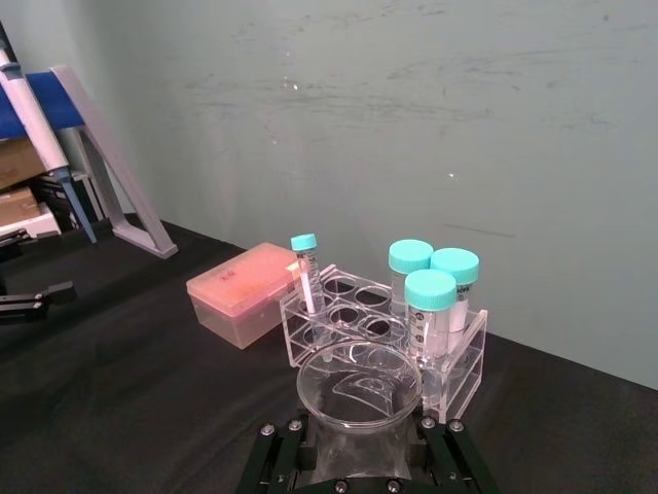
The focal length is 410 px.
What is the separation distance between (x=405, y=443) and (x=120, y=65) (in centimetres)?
131.1

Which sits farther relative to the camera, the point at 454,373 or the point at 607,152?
the point at 607,152

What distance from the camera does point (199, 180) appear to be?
1136mm

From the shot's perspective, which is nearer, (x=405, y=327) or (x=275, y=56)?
(x=405, y=327)

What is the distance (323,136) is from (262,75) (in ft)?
0.605

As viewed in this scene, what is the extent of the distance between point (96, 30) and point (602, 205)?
4.312 feet

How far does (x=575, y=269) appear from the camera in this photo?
0.599m

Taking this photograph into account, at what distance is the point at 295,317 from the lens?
0.380 metres

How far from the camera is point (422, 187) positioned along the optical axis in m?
0.703

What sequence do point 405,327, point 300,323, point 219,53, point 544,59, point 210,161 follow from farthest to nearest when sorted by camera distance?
point 210,161 > point 219,53 > point 544,59 > point 300,323 > point 405,327

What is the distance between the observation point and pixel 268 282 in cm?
42.2

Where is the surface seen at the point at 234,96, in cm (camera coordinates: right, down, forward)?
(-20.9, -33.9, 90.1)

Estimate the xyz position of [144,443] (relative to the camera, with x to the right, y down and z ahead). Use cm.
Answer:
(-14.8, 15.7, 32.4)

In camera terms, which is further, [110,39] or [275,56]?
[110,39]

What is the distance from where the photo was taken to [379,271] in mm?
851

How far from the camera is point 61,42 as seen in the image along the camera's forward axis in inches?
51.29

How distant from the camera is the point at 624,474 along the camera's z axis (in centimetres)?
27.0

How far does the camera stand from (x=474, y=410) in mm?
322

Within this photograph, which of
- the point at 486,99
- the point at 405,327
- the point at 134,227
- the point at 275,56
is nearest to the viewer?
the point at 405,327

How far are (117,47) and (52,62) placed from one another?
489 mm

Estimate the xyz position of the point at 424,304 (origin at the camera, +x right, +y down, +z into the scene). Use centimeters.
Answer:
(6.2, 3.6, 26.1)

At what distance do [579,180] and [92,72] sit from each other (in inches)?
54.25

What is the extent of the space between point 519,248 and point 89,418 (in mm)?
606
